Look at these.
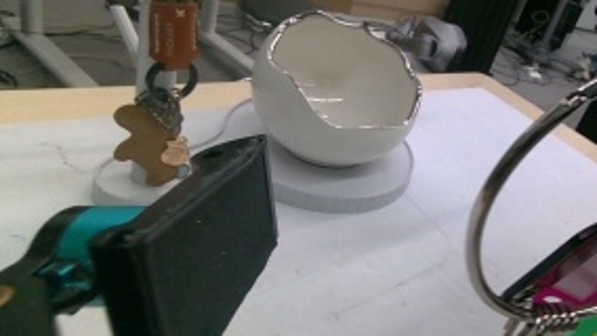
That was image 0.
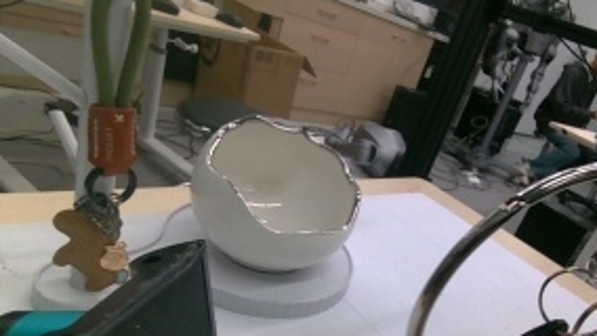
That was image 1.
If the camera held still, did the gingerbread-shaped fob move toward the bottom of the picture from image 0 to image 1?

yes

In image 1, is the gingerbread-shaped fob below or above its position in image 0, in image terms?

below

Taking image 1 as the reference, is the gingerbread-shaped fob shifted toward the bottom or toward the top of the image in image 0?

toward the top

